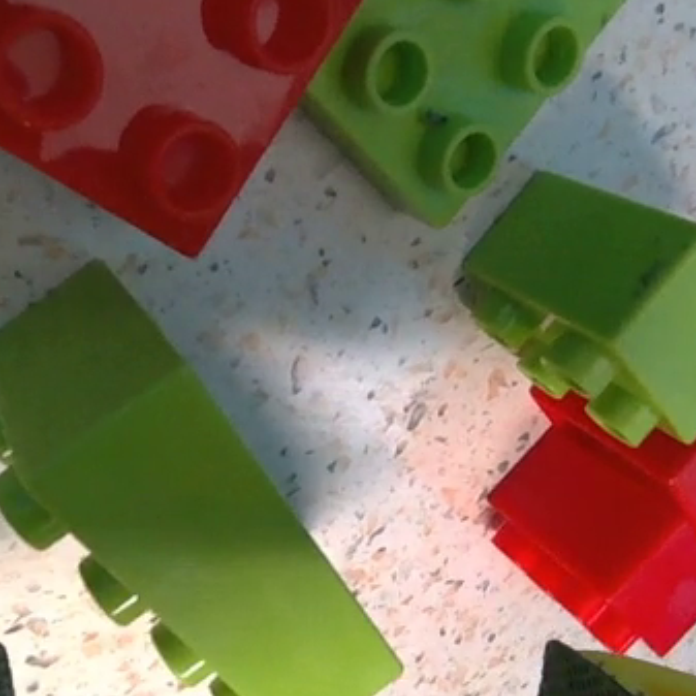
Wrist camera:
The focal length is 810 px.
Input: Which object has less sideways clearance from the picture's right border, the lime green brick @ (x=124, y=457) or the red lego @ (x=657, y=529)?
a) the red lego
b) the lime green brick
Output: a
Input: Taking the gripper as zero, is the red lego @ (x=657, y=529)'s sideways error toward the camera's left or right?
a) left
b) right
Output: b
